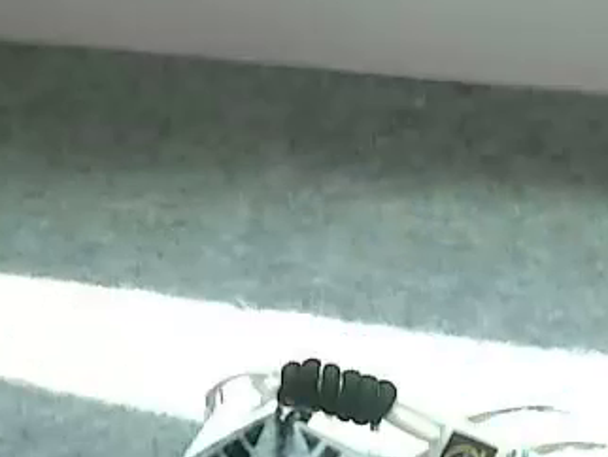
Please report the distance between the lens and the spot at pixel x=474, y=248. Around 16.2 inches.
Which lies at the greater depth: the spot at pixel x=595, y=235 or the spot at pixel x=412, y=78? The spot at pixel x=412, y=78.
Tell me how far into the scene the spot at pixel x=484, y=12 sits, measured from the camera. Around 19.9 inches.
